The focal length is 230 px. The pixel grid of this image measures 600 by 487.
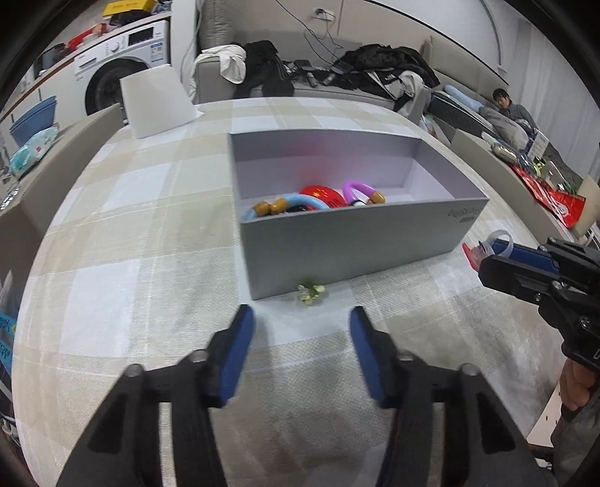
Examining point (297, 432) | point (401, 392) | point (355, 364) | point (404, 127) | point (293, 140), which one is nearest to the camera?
point (401, 392)

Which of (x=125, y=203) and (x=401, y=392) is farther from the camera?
(x=125, y=203)

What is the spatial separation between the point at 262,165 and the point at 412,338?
165 millimetres

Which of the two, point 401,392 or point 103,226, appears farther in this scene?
point 103,226

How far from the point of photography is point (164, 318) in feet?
0.390

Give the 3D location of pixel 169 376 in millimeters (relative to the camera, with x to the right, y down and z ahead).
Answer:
(-47, 43, 65)

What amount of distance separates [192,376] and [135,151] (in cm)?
34.4

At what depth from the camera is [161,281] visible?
5.31 inches

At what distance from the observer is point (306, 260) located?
0.120 m

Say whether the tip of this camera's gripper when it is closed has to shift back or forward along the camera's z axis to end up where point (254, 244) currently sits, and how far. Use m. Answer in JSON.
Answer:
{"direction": "back", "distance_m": 0.032}

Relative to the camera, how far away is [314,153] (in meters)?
0.174

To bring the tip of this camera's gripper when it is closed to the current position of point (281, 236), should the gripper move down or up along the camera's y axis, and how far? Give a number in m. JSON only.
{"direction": "up", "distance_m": 0.043}

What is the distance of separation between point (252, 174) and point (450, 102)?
7.061 ft

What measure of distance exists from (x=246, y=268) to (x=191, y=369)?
2.22 inches

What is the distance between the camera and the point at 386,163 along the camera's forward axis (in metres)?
0.199

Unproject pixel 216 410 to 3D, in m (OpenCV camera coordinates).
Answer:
(-0.042, 0.078, 0.092)

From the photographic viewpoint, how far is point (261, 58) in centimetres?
88.6

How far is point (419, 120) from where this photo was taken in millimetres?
1182

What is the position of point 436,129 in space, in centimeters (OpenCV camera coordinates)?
(108.5, -100.6, 139.7)

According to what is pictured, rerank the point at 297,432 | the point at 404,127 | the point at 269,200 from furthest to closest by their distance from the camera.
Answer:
1. the point at 404,127
2. the point at 269,200
3. the point at 297,432

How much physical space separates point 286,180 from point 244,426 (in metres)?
0.178

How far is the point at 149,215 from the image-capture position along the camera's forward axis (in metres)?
0.172

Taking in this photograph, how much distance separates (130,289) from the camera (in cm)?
12.7

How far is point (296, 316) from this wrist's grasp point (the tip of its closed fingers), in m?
0.003

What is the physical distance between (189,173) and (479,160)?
19.66 inches

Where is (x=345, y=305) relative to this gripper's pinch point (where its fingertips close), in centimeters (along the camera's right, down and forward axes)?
(2.8, -0.4, 0.8)

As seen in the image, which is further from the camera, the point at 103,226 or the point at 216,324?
the point at 103,226
